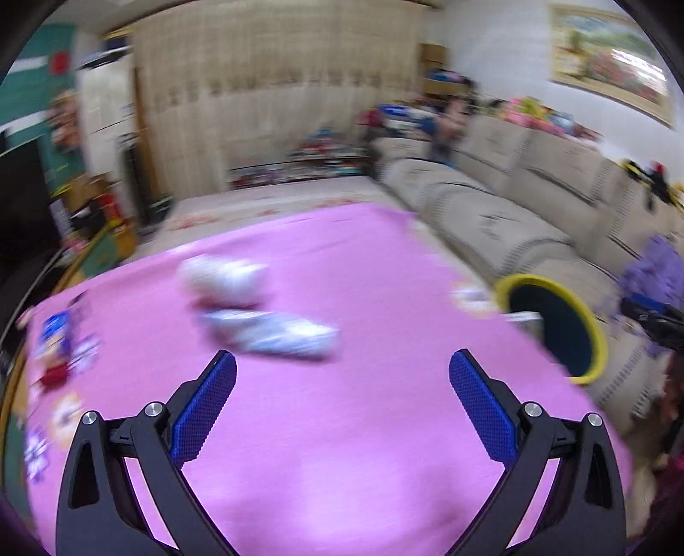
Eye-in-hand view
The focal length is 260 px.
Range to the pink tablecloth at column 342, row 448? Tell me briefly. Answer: Looks like 156 mm.
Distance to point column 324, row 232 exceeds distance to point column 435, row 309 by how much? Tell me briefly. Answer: It's 89 mm farther away.
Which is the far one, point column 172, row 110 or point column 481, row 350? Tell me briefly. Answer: My answer is point column 172, row 110.
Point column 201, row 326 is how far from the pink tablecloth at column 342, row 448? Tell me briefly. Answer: My estimate is 177 mm.
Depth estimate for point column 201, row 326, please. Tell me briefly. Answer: It's 237 mm away.
